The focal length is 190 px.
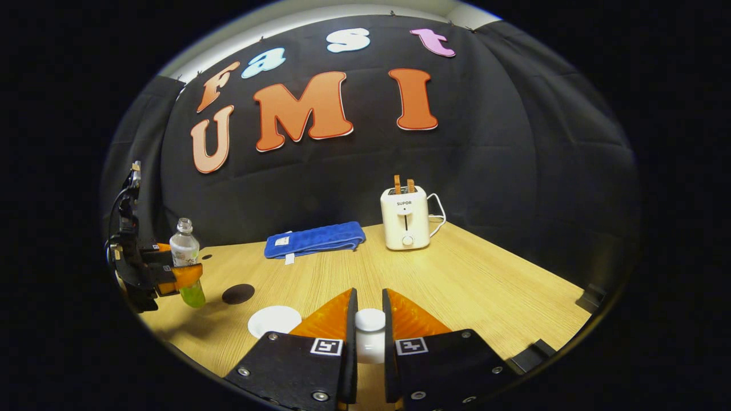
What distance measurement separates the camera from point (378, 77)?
0.513 m

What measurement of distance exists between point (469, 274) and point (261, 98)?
0.909 metres

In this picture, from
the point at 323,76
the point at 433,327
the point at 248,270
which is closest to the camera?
the point at 433,327

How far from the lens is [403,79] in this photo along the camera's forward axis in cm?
51.5

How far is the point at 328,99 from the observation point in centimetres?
53.2

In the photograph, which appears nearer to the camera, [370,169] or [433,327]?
[433,327]

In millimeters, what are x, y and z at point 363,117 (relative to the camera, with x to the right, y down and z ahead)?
(-11, -380, 573)

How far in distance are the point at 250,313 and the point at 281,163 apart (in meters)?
0.565

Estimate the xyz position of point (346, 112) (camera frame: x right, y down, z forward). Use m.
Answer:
(-0.072, -0.402, 0.559)

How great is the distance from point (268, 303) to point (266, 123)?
2.177 ft

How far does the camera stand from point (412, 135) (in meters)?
0.609

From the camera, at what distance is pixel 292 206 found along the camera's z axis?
66.8 centimetres

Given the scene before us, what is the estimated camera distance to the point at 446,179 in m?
0.679

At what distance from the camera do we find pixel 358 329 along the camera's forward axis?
0.089m

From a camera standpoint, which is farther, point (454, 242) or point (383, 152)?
point (383, 152)

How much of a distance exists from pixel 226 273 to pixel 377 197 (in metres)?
0.619

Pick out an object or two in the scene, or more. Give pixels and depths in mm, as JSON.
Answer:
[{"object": "lid", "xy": [370, 319], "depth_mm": 98}, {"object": "coaster", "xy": [238, 293], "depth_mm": 302}, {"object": "blue cloth", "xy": [315, 238], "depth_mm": 605}]

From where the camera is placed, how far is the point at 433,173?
66.9 cm
